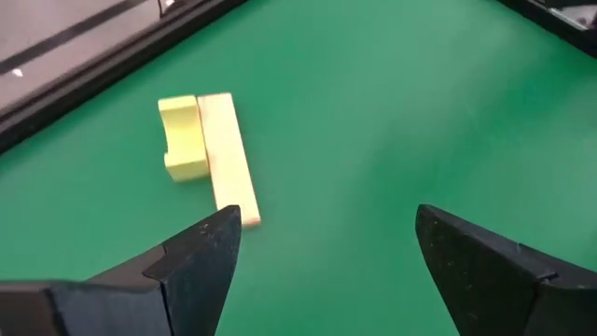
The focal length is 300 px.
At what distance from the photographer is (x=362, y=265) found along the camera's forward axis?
235mm

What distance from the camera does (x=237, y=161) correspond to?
0.24 m

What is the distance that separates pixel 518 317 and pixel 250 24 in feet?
1.13

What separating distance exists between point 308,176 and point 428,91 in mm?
171

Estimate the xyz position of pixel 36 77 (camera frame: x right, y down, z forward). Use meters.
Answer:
(-0.230, -0.081, 0.260)

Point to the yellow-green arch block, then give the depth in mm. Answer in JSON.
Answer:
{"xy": [180, 138], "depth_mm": 242}

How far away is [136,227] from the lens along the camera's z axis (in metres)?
0.23

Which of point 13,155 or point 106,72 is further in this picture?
point 106,72

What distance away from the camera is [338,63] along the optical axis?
1.057 ft

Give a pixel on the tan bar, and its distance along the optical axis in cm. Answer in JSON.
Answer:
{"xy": [227, 156], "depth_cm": 24.3}

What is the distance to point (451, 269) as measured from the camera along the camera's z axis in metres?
0.09

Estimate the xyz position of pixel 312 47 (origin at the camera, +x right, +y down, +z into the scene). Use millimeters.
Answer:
(12, -135, 327)

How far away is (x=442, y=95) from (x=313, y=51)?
146 mm

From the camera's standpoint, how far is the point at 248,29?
32.6 cm

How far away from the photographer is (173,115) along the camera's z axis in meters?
0.24

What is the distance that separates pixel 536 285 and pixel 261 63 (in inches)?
11.70

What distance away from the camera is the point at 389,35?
35.2 centimetres

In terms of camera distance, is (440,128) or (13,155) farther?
(440,128)

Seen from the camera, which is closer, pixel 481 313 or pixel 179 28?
pixel 481 313
